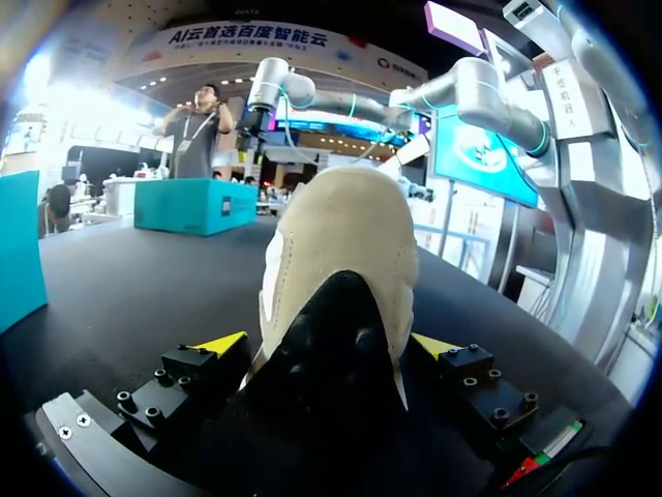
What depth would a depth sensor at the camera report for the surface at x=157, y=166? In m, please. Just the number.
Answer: 4.49
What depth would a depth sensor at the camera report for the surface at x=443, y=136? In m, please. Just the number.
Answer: 1.29
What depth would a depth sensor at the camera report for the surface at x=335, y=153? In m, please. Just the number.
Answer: 7.00
